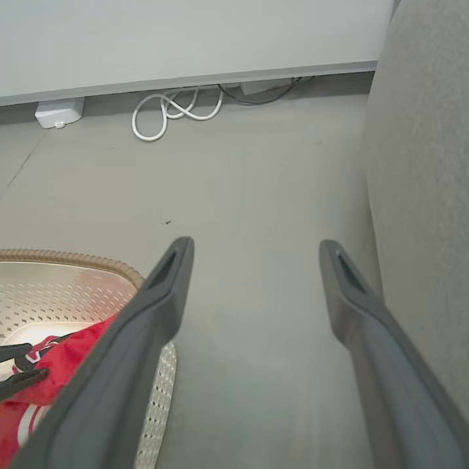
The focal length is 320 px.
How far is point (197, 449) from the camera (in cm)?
33.4
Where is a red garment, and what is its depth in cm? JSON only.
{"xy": [57, 354], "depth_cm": 28.7}
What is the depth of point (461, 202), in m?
0.158
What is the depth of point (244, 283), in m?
0.438
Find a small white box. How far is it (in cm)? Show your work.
Position in the image: (57, 113)
Opposite edges: (35, 116), (81, 111)
Apparent span = √((81 − 35)² + (116 − 111)²) = 46 px
True span ≈ 9.8 cm
Depth = focal length × true span / apparent span = 320 × 9.8 / 46 = 68.2 cm
